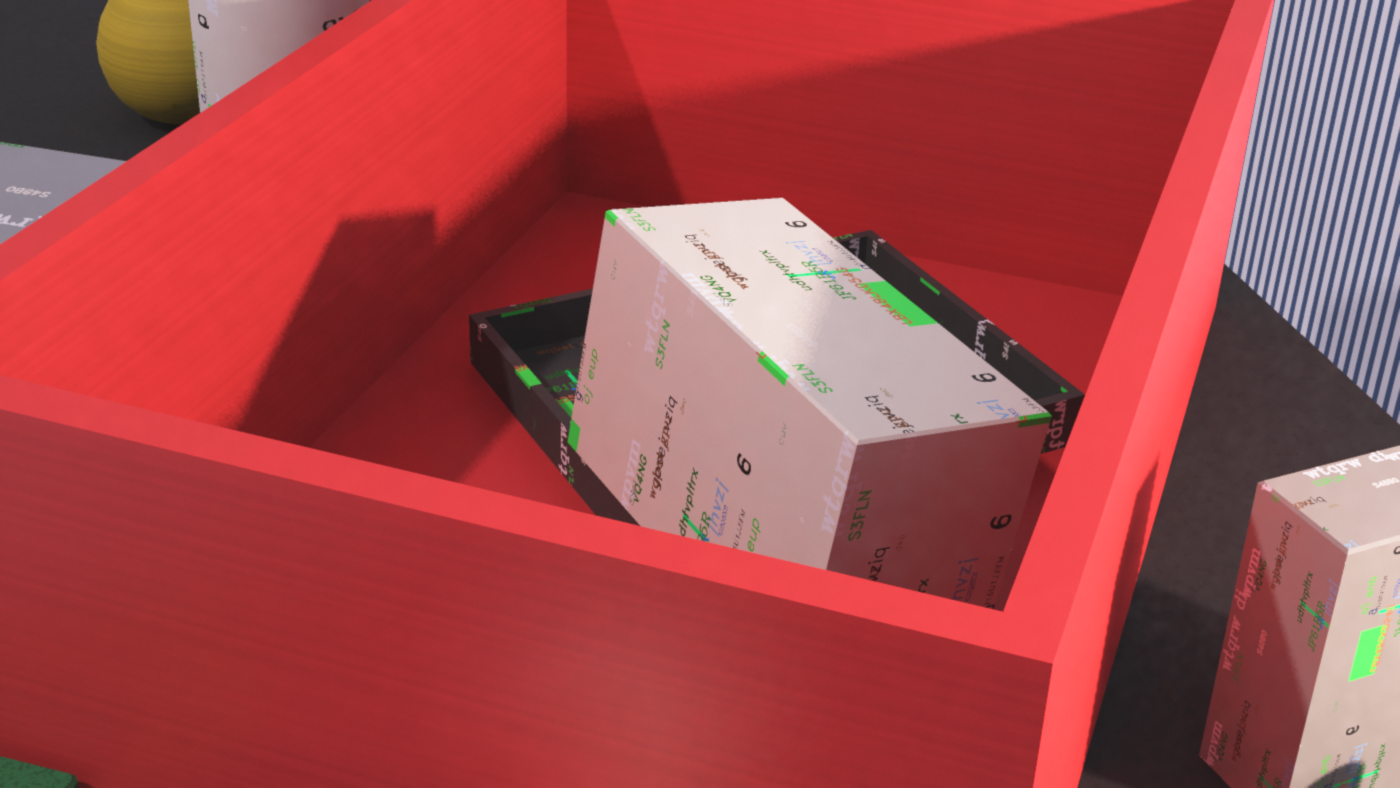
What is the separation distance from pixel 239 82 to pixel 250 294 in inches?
5.13

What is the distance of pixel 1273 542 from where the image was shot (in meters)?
0.45

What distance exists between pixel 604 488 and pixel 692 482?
2.35 inches

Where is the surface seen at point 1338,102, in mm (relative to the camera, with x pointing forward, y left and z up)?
(1219, -397, 181)

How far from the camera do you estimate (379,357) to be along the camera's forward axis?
637 mm

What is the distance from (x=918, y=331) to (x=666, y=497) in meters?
0.08

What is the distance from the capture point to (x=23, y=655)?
0.43 metres

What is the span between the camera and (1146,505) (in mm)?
529

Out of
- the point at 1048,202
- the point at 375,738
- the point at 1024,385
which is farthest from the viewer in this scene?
the point at 1048,202

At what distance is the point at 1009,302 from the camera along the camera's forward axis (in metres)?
0.70

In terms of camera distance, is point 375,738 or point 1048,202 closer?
point 375,738

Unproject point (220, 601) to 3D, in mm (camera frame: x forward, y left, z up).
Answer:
(401, 98, -42)

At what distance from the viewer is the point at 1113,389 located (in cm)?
41.7

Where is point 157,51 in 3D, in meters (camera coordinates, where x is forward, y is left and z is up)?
(0.775, 0.214, 0.135)

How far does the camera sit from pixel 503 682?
0.39 m

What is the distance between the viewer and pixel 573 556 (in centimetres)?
36.3

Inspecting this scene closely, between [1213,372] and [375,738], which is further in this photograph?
[1213,372]

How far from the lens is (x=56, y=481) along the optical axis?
1.315ft

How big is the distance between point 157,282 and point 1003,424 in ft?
0.71

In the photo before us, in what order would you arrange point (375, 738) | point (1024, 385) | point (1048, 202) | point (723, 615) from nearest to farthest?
point (723, 615) < point (375, 738) < point (1024, 385) < point (1048, 202)

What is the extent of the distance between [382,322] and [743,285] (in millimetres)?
169

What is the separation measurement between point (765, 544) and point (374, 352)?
0.20 m
